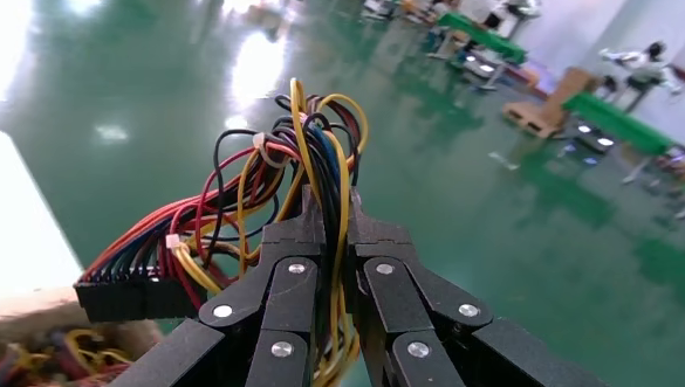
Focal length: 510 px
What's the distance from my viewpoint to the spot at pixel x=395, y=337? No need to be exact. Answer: Around 10 centimetres.
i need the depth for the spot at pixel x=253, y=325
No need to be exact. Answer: Around 10 centimetres.
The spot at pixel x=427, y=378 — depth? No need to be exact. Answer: Around 8 centimetres.
